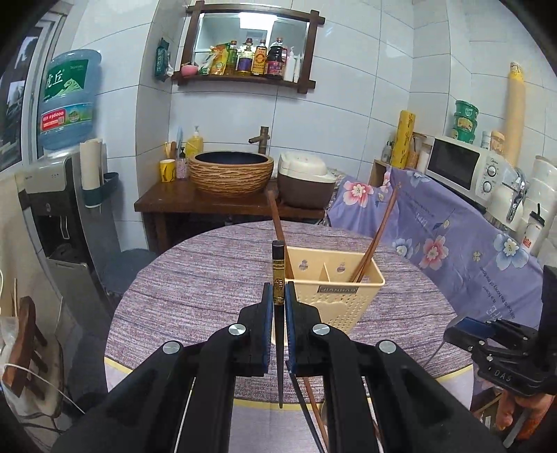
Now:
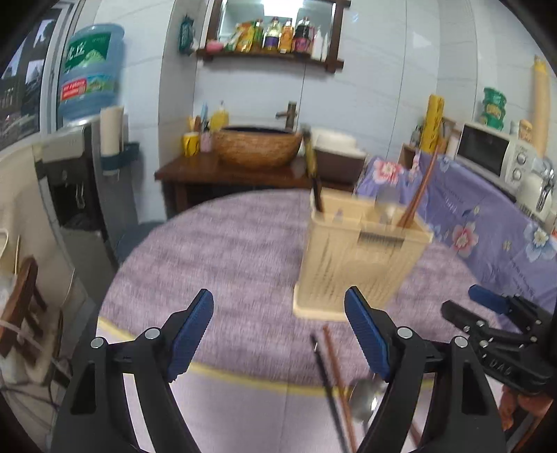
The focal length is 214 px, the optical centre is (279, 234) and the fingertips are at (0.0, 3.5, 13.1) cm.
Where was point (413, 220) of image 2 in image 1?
[370, 262]
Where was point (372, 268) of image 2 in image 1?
[333, 307]
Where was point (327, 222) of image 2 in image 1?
[292, 277]
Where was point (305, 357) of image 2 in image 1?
[283, 381]
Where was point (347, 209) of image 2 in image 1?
[310, 259]
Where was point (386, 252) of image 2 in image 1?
[343, 296]
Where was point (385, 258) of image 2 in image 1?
[343, 300]
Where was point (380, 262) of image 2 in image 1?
[339, 303]
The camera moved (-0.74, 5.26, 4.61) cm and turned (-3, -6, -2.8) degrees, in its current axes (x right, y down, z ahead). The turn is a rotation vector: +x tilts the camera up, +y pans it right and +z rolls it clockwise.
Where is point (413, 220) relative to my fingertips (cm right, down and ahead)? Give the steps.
In image 1: (370, 262)
Lens distortion: too large to triangulate
Depth by eye ≈ 23.7 cm
Right of the camera ≈ 17.3 cm
Down from the camera ≈ -1.8 cm
From the fingertips = (right, down, depth) − fingertips = (17.3, -1.8, 23.7) − (0.0, 3.5, 13.1) = (17.3, -5.3, 10.6) cm
Between the fingers? no
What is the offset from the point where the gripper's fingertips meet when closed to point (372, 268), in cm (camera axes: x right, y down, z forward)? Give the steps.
In image 1: (333, 307)
Lens distortion: too large to triangulate
Depth by eye ≈ 22.2 cm
Right of the camera ≈ 10.4 cm
Down from the camera ≈ 3.9 cm
From the fingertips = (right, down, depth) − fingertips = (10.4, 3.9, 22.2) − (0.0, 3.5, 13.1) = (10.4, 0.4, 9.1) cm
Between the fingers? no
